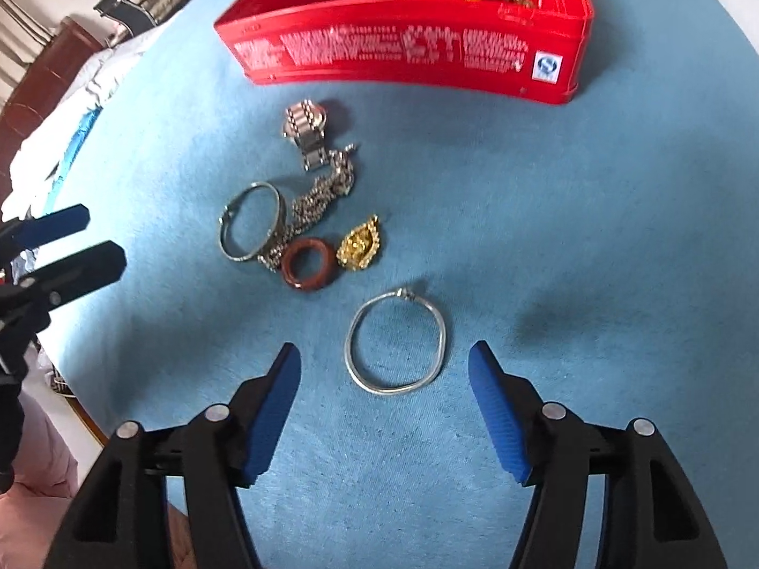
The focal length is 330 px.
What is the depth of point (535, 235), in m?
0.146
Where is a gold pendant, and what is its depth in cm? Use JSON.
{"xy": [362, 244], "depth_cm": 15.9}
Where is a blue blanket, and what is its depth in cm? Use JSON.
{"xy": [624, 239], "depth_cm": 13.5}
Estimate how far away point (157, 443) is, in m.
0.063
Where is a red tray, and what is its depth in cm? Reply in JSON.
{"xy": [317, 19], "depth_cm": 15.1}
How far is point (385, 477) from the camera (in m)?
0.126
